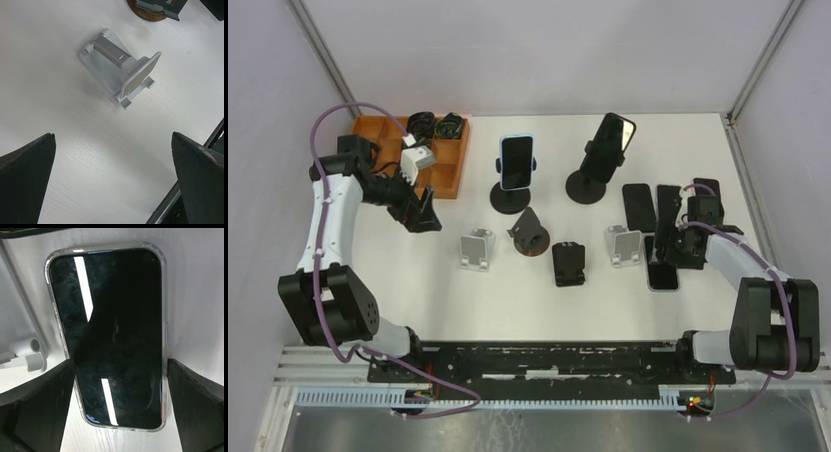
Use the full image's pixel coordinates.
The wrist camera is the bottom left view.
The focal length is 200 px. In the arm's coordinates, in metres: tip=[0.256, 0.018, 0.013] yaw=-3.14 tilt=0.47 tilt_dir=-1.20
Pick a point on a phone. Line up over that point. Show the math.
Phone: pixel (112, 321)
Going straight down, the gripper lands at: (120, 363)
Error right in the picture ~ -0.004 m
Error up in the picture ~ 0.034 m
Picture right, in the arm's axes = (cos(yaw), sin(yaw)) = (cos(-3.14), sin(-3.14)) = (-1.000, -0.002)
Picture up, in the arm's axes = (-sin(yaw), cos(yaw)) = (0.002, -1.000)
Move = error right * picture right + error up * picture up = -0.004 * (-1.000, -0.002) + 0.034 * (0.002, -1.000) = (0.004, -0.034) m
Target = tip + move = (0.256, 0.018) + (0.004, -0.034) = (0.260, -0.016) m
Distance to move = sqrt(0.004**2 + (-0.034)**2) = 0.034 m
Lined up already (within 0.02 m)? 0.034 >= 0.02, so no
